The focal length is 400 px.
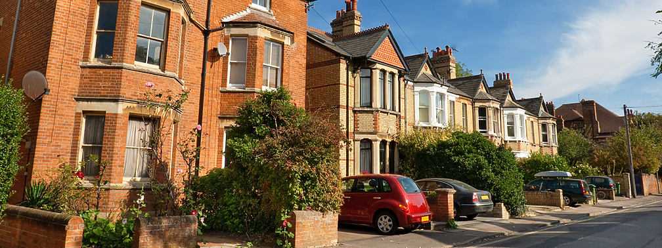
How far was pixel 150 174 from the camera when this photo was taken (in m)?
8.95

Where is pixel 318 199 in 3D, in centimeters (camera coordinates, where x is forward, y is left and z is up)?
(891, 29, -170)

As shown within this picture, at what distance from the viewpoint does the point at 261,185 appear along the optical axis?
924 centimetres

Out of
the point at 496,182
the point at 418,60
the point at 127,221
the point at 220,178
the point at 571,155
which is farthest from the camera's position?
the point at 571,155

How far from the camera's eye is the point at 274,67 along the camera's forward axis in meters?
14.3

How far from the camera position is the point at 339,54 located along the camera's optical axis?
57.0ft

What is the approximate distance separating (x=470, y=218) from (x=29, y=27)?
15295mm

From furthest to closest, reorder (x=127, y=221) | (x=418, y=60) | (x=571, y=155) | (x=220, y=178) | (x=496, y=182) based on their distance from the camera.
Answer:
(x=571, y=155), (x=418, y=60), (x=496, y=182), (x=220, y=178), (x=127, y=221)

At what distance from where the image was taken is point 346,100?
17.5m

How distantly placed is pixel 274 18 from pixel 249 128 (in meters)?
6.60

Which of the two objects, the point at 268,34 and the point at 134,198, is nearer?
the point at 134,198

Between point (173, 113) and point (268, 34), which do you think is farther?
point (268, 34)

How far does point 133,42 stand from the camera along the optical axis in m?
10.3

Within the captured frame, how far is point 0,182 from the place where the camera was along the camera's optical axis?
7.41 m

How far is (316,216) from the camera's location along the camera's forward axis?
8688 mm

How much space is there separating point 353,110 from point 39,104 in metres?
11.4

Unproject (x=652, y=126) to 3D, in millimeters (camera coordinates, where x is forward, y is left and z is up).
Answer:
(45125, -36517, -336)

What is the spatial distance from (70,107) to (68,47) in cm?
153

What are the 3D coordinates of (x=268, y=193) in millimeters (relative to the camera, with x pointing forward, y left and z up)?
(9016, 1408, -1572)

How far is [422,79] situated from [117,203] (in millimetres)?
17952

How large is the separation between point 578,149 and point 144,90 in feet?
146

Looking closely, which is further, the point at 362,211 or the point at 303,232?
the point at 362,211

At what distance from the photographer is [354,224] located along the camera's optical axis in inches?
480
